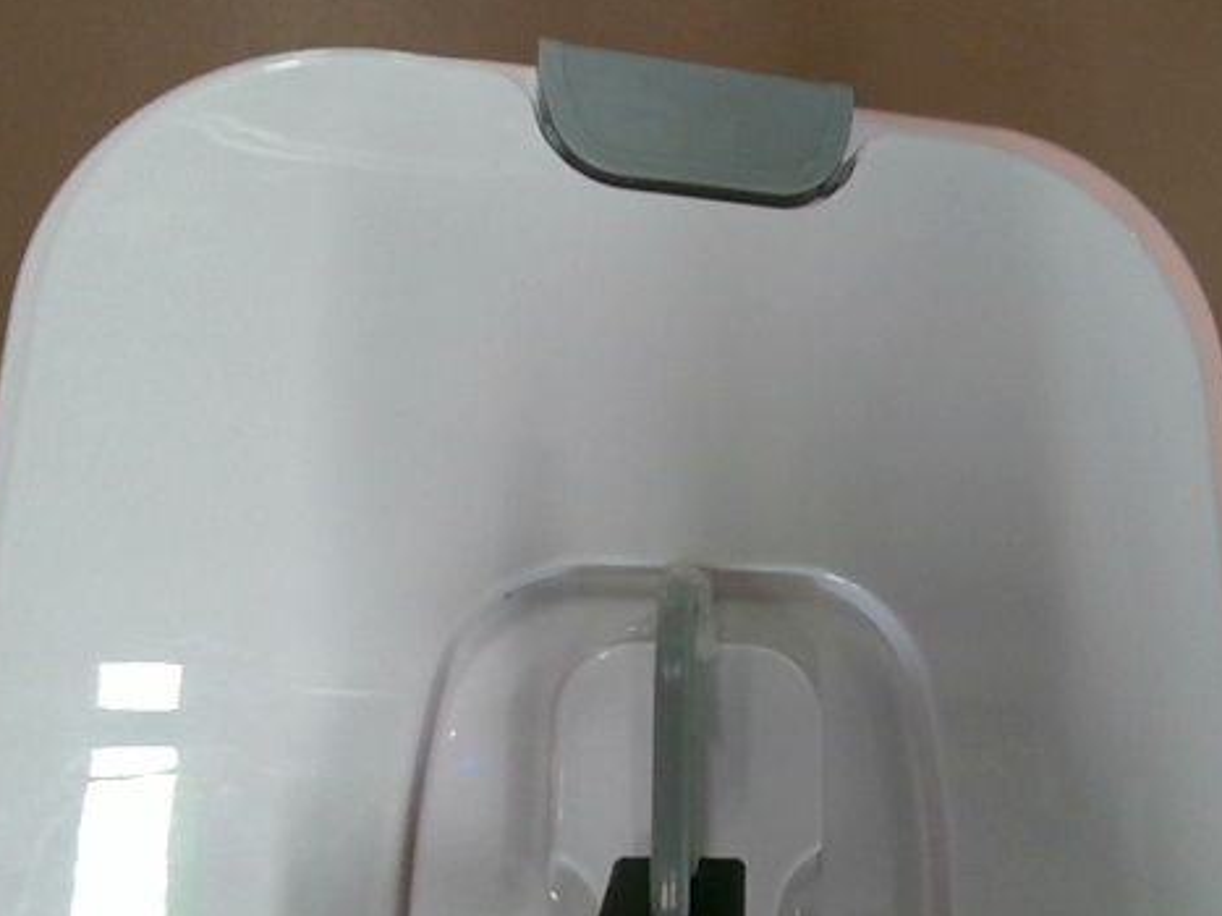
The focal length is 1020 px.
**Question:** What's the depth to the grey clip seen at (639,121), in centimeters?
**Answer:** Relative to the camera, the grey clip seen at (639,121) sits at a depth of 21.6 centimeters.

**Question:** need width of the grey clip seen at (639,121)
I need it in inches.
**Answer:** Width-wise, the grey clip seen at (639,121) comes in at 1.1 inches.

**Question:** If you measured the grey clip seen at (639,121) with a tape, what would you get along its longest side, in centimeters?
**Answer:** Taking its longest dimension, the grey clip seen at (639,121) measures about 6.6 centimeters.

